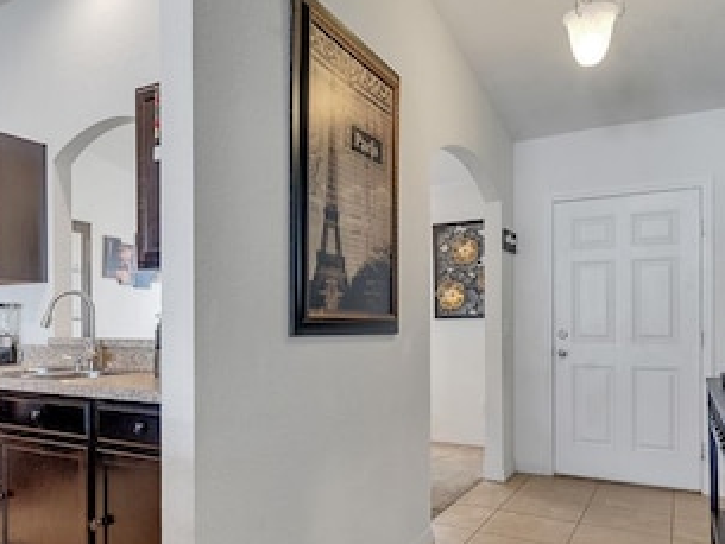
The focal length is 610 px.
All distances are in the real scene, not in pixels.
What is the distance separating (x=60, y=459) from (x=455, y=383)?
405cm

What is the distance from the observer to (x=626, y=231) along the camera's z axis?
15.0 feet

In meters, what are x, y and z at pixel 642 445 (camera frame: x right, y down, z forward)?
(1.90, 1.22, 4.43)

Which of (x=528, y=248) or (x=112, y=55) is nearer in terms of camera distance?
(x=112, y=55)

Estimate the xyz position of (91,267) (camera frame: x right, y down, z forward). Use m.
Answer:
(-2.45, -0.03, 5.19)

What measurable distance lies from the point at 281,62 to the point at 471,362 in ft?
13.5

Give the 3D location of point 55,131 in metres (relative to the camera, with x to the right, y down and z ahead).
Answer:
(-1.78, -0.80, 3.36)

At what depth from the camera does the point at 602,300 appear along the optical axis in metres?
4.61

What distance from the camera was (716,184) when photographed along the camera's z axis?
4374mm

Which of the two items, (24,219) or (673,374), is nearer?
(24,219)

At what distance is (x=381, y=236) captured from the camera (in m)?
2.60

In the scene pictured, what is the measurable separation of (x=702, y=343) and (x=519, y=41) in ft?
7.63

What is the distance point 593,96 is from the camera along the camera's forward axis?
4175 millimetres

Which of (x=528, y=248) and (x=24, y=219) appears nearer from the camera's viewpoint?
(x=24, y=219)

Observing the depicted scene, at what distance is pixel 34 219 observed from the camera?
3.30 metres

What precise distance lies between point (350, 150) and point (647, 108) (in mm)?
2836

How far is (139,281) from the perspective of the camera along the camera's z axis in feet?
18.6

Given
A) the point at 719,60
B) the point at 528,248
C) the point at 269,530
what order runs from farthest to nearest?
the point at 528,248
the point at 719,60
the point at 269,530

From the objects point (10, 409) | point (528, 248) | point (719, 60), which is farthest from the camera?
point (528, 248)

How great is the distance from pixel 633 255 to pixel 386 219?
2.59 m

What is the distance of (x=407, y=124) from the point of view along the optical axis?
2981 mm

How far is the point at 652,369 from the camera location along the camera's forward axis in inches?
175

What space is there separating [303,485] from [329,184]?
1.06m
